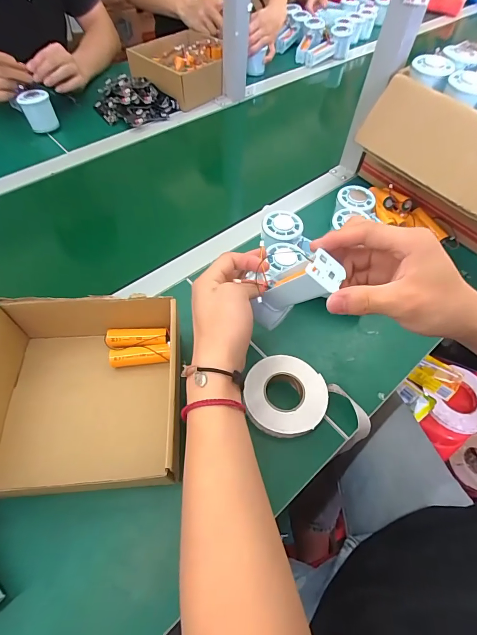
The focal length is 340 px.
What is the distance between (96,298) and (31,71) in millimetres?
602

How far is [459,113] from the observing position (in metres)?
0.47

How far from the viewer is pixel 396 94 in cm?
49.5

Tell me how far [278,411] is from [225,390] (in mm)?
125

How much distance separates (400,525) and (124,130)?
84.5 cm

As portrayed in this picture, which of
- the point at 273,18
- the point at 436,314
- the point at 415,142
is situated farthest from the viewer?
the point at 273,18

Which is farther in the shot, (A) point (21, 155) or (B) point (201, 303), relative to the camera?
(A) point (21, 155)

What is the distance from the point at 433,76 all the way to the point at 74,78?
674 millimetres

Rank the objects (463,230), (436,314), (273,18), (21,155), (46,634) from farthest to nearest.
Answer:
(273,18), (21,155), (463,230), (46,634), (436,314)

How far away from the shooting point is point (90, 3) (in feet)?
2.79

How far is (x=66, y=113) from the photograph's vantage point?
722mm

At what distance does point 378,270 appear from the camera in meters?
0.31

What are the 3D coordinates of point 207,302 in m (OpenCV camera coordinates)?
(-0.027, -0.013, 0.300)

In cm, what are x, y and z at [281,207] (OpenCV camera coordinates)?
(7.9, -19.9, 62.0)

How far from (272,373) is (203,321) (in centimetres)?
13.5

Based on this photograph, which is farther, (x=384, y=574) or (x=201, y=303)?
(x=384, y=574)

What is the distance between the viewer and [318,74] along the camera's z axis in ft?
3.05

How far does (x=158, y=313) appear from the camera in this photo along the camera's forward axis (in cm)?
40.8

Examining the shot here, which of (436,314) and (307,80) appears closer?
(436,314)

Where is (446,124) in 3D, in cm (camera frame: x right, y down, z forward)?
(28.6, -26.5, 47.2)

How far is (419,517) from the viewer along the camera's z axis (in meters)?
0.44

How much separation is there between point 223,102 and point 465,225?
1.911 ft

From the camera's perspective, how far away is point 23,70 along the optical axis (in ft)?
2.19
